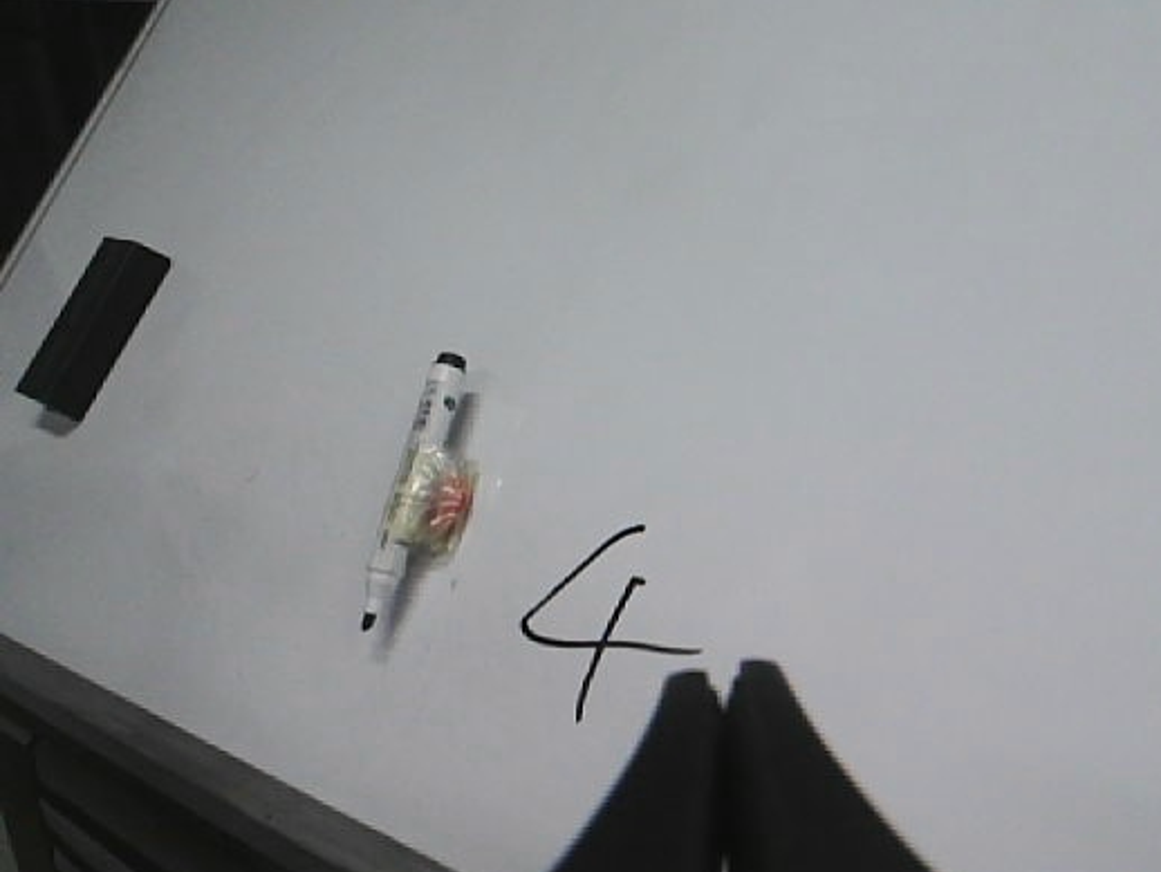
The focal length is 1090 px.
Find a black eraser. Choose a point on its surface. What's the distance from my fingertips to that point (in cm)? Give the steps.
Where the fingertips would meet: pixel (732, 750), depth ≈ 11.7 cm
Black eraser: pixel (90, 326), depth ≈ 70.7 cm
Ahead = object depth - fingertip depth = 70.7 - 11.7 = 59.0 cm
Right of the fingertips ≈ -40.7 cm
Down from the fingertips ≈ -11.2 cm
Straight-line distance = √(ahead² + right² + down²) = √(59.0² + (-40.7)² + (-11.2)²) = 72.5 cm
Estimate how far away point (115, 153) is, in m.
0.856
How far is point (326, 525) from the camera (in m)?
0.542
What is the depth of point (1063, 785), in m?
0.316
